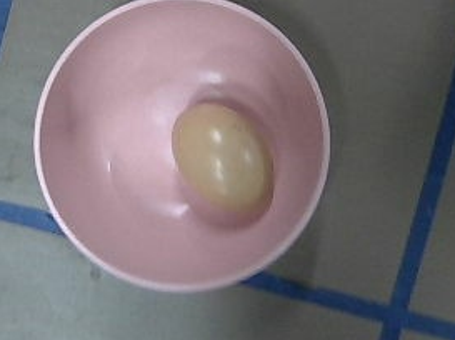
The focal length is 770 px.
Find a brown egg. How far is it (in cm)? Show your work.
Pixel: (222, 154)
Edge pixels: (181, 115), (267, 201)
Size in pixels = sqrt((267 - 181)**2 + (201 - 115)**2) = 122 px
Real size ~ 5.9 cm
Depth = focal length * real size / size in pixels = 770 * 5.9 / 122 = 37.2 cm
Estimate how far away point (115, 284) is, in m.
0.410
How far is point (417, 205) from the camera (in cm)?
40.1
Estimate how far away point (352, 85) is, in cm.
39.9
